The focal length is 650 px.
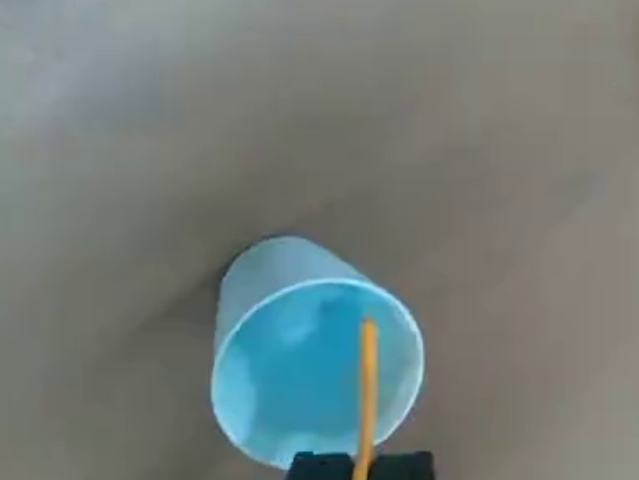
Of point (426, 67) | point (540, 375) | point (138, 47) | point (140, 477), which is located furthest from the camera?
point (540, 375)

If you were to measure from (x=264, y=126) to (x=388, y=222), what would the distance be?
2.79 inches

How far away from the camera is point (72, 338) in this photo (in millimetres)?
290

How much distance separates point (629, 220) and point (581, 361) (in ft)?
0.273

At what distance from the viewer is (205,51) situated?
10.66 inches

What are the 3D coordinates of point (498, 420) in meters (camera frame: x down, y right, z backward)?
(0.100, 0.099, -0.346)

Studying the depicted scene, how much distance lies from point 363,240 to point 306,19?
9.9 centimetres

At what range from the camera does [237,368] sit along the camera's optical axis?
0.270 m

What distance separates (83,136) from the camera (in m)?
0.271

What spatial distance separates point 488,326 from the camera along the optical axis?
329 millimetres

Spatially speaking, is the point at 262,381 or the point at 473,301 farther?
the point at 473,301

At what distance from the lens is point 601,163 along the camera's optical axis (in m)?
0.318

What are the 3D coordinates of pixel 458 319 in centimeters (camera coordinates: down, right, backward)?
(4.1, 7.1, -32.5)

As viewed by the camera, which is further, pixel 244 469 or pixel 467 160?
pixel 244 469

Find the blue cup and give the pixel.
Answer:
(249, 316)

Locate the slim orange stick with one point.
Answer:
[368,393]

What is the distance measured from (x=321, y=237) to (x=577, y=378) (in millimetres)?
173

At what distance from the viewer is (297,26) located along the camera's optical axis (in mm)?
275

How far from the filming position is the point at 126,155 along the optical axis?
0.275m
